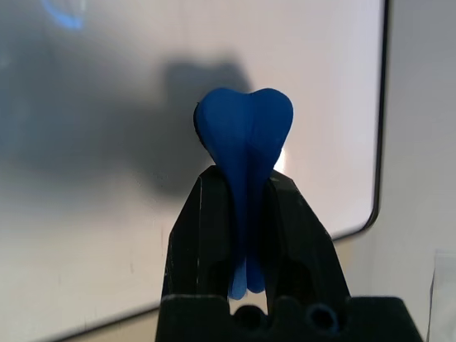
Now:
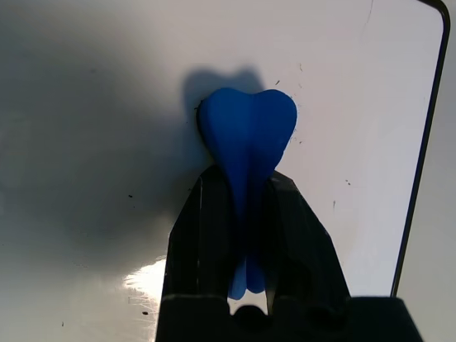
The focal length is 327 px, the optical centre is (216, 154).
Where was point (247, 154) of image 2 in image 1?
moved
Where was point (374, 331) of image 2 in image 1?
on the gripper
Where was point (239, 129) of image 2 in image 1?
moved
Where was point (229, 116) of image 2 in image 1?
moved
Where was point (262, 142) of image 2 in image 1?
moved
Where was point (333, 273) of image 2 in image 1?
on the gripper
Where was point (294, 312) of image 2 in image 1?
on the gripper
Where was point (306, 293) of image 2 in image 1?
on the gripper
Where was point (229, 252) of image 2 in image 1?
on the gripper
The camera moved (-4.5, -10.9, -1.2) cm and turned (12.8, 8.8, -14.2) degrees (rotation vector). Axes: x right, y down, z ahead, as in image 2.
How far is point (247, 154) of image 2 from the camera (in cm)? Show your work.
Match in image 1: it moved, so can't triangulate
Depth by eye ≈ 11.0 cm
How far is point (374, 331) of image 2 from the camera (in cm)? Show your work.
Match in image 1: it moves with the camera, so can't triangulate
Depth by eye ≈ 5.9 cm
